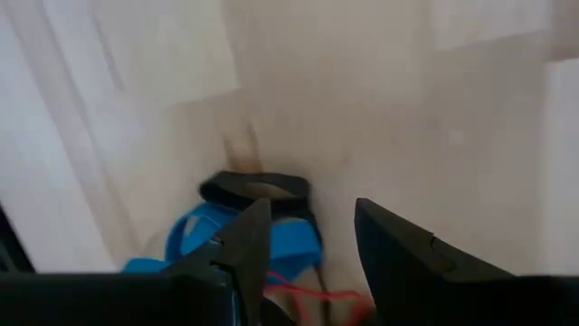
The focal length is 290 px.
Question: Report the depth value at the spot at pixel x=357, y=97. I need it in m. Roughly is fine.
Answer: 0.15 m.

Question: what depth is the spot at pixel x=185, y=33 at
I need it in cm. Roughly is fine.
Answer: 15 cm.

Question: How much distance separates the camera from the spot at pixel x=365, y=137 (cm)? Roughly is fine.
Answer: 15 cm.

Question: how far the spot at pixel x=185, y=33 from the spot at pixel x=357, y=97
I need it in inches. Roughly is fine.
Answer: 4 in.

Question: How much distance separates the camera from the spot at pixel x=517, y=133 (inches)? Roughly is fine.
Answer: 6 in.

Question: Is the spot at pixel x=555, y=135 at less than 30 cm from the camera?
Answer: Yep.

